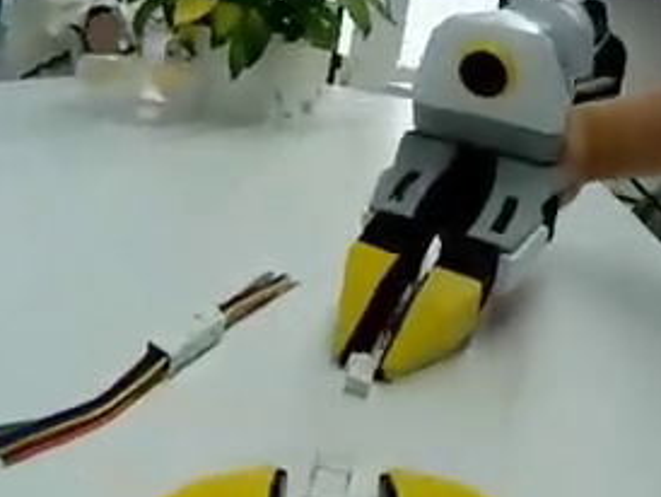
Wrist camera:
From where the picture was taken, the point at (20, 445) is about 0.116 metres away.
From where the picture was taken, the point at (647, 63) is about 4.413 metres away.
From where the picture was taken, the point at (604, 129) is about 0.279 metres away.
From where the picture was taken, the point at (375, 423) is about 0.158 metres away.
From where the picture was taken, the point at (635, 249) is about 0.410 metres away.
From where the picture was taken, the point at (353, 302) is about 0.193 metres away.
